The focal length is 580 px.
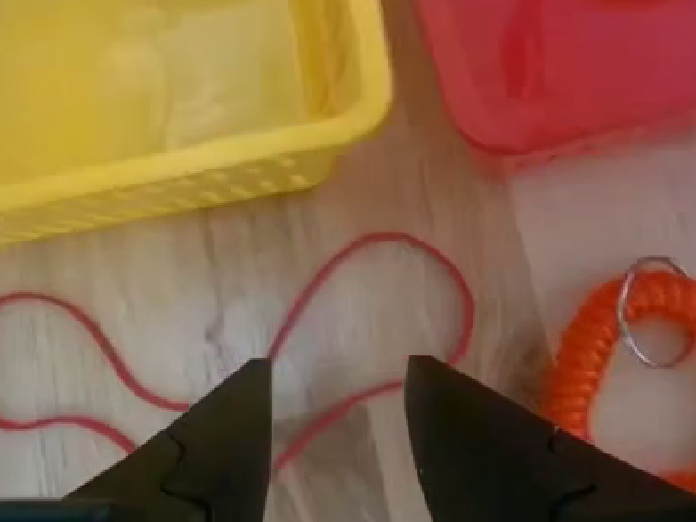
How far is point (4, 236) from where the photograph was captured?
130 millimetres

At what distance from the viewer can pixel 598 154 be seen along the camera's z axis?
0.145 meters

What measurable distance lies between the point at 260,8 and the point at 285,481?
0.123 meters

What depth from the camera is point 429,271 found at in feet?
0.467

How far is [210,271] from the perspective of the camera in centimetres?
14.6

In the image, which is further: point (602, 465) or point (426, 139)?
point (426, 139)

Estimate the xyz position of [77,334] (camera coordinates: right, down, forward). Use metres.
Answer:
(-0.071, 0.019, 0.145)

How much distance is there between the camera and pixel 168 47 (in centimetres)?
15.6

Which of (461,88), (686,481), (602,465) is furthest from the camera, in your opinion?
(686,481)

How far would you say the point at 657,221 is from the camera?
0.463ft

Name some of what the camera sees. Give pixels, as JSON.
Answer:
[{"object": "orange coil ring", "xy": [675, 380]}]

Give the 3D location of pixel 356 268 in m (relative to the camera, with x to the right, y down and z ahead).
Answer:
(0.002, 0.002, 0.144)

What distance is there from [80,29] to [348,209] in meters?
0.093

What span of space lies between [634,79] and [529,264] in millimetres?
51

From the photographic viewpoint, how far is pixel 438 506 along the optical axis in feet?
0.294

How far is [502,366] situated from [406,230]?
3.9 cm

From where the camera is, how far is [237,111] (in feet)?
0.496
